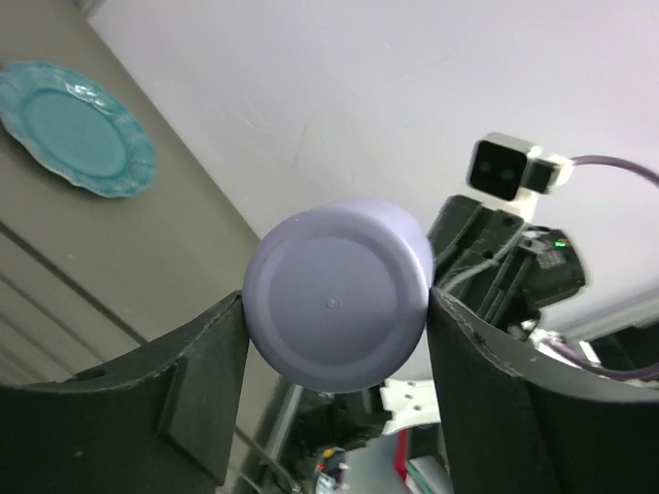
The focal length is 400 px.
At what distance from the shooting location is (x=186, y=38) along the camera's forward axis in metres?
0.69

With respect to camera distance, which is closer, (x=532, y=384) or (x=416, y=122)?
(x=532, y=384)

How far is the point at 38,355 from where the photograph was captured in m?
0.38

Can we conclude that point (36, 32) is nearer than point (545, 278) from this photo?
No

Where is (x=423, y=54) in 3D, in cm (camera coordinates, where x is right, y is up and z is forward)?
(14.3, 31.1, 64.2)

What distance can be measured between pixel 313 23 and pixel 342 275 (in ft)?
2.12

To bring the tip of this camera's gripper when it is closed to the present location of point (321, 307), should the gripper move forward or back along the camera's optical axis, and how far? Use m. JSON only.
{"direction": "back", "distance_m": 0.023}

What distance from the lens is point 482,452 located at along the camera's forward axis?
0.09 meters

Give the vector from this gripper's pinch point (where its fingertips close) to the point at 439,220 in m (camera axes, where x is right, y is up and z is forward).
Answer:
(0.076, 0.039, 0.147)

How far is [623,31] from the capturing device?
580mm

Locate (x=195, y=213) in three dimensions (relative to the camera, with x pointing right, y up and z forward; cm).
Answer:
(-23.3, 5.7, 67.1)

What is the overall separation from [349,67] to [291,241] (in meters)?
0.62

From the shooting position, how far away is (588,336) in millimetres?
795

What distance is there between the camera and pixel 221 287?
63.7cm

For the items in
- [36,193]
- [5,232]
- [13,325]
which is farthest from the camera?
[36,193]

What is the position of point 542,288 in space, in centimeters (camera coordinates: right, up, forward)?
(16.0, -3.2, 30.9)

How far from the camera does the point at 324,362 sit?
0.13 m

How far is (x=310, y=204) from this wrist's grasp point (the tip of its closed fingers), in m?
0.65

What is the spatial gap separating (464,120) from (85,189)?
0.58 metres

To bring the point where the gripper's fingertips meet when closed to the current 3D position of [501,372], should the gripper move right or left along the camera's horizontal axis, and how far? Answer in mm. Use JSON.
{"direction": "right", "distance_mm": 31}

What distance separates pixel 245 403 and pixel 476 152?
456 millimetres

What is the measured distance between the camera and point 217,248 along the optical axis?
67.7 cm

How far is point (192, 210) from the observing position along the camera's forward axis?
0.67m

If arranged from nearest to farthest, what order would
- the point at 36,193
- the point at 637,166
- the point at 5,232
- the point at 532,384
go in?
the point at 532,384 → the point at 5,232 → the point at 36,193 → the point at 637,166

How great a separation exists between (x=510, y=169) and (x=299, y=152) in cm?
50.7

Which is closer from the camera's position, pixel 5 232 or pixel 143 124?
pixel 5 232

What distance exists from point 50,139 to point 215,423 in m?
0.53
